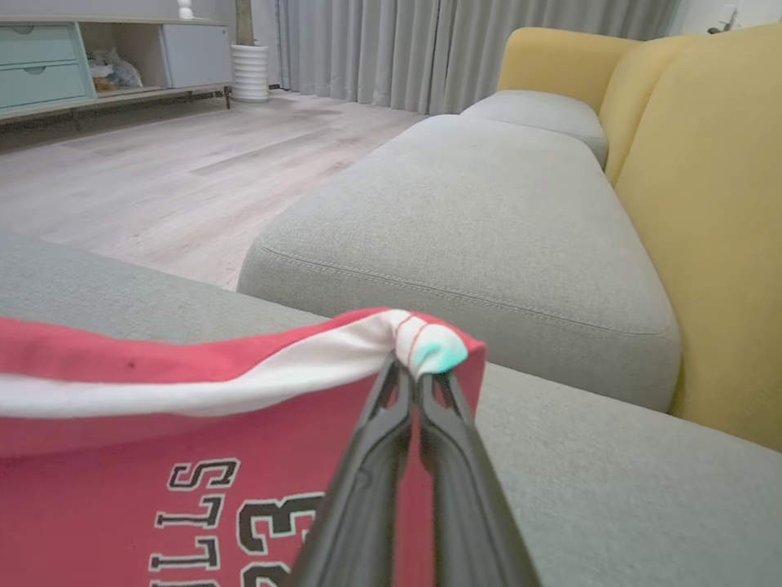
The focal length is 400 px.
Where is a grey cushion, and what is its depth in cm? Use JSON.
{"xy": [467, 229], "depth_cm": 53.5}
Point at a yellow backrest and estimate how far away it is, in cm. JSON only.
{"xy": [775, 184], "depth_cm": 40.6}
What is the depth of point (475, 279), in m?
0.472
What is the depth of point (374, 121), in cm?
285.9
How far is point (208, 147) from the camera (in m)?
1.952
